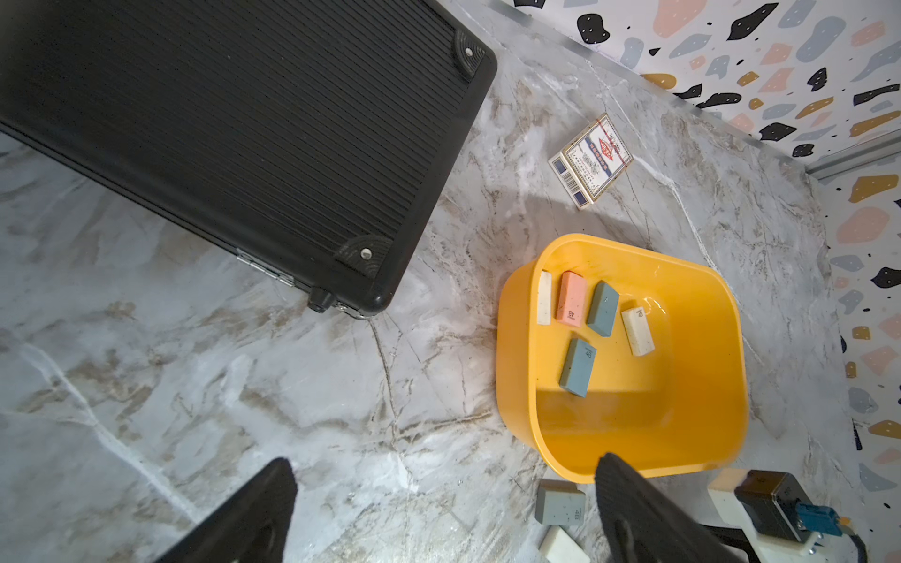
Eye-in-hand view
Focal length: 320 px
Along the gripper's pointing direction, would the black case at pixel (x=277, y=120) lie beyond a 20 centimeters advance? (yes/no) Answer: No
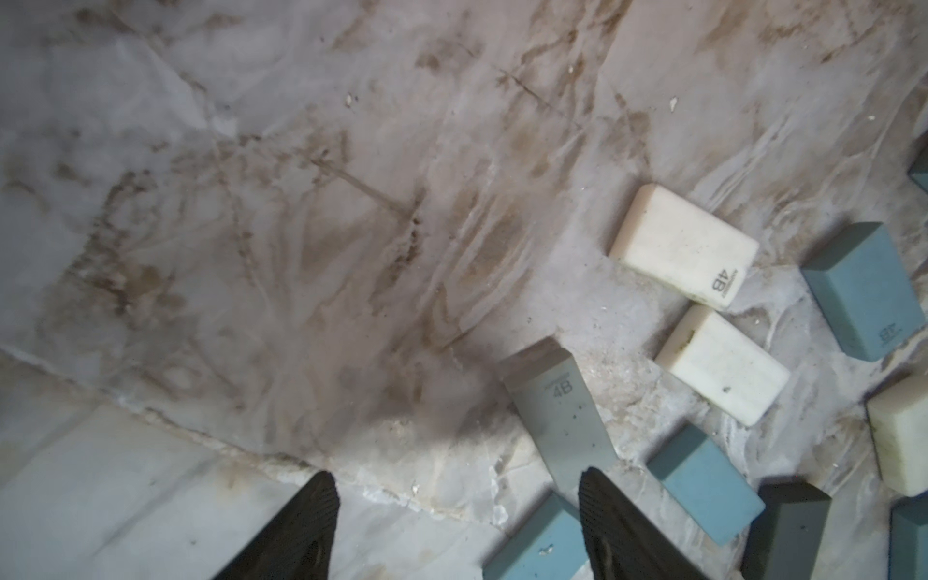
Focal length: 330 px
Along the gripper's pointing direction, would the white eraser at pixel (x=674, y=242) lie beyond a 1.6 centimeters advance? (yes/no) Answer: Yes
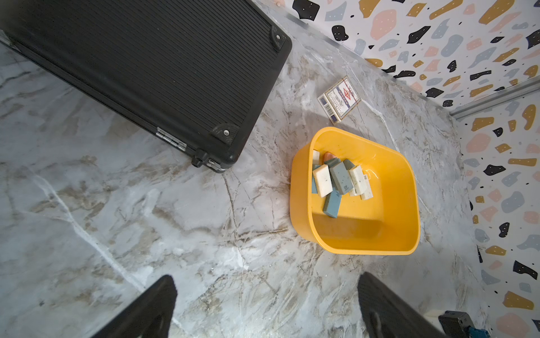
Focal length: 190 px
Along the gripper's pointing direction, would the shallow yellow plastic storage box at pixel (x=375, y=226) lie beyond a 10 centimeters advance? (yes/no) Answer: Yes
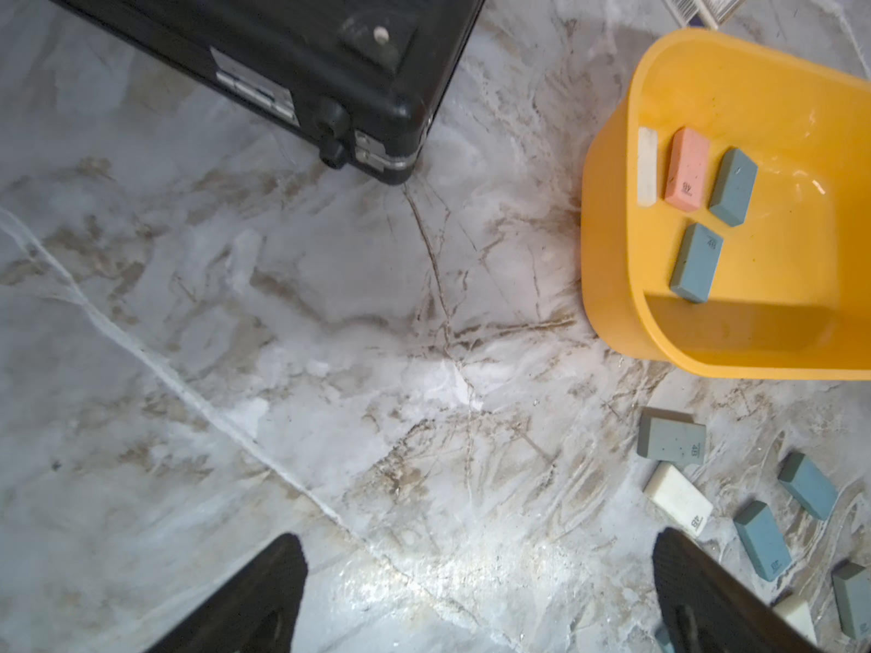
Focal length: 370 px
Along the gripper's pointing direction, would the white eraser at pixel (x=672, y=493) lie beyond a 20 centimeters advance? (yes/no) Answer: No
